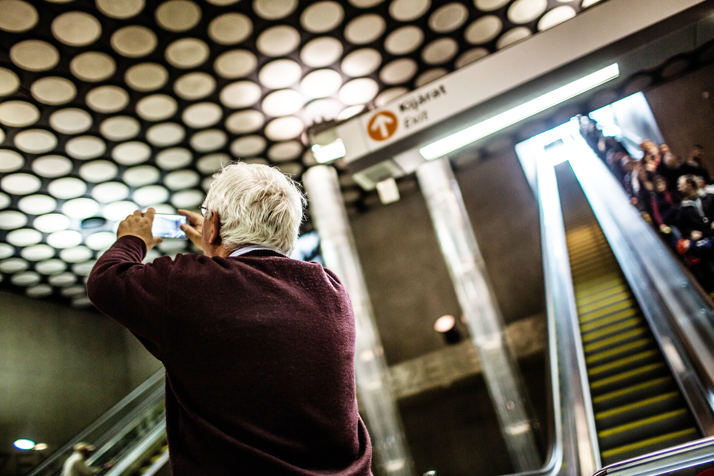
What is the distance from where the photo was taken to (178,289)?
110 cm

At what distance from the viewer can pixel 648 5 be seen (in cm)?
422

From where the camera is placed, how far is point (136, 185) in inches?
328

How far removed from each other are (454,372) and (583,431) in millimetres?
3910

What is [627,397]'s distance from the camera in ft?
17.7

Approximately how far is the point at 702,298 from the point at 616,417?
159 centimetres

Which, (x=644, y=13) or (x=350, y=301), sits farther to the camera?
(x=644, y=13)

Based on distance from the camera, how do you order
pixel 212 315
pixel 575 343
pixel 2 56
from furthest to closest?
1. pixel 575 343
2. pixel 2 56
3. pixel 212 315

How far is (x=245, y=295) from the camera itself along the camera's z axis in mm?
1139

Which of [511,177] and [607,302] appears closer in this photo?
[607,302]

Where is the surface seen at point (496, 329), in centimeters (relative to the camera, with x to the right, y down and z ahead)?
(207, 136, 698)

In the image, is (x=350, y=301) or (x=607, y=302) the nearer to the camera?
(x=350, y=301)

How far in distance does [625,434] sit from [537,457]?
1698mm

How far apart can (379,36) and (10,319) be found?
9.92m

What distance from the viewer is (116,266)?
1164 mm

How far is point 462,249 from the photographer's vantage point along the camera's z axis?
750 centimetres

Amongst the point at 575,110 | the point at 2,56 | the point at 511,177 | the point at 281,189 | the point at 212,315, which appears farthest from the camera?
the point at 511,177

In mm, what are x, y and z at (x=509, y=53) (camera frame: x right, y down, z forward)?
(1472, -1779, 4531)

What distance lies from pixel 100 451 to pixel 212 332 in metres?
7.72

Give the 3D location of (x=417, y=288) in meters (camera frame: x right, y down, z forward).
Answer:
(1.26, 1.04, 9.76)

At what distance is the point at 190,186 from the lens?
877cm

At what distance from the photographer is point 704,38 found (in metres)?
4.14

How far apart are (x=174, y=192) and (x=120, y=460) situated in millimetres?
4560
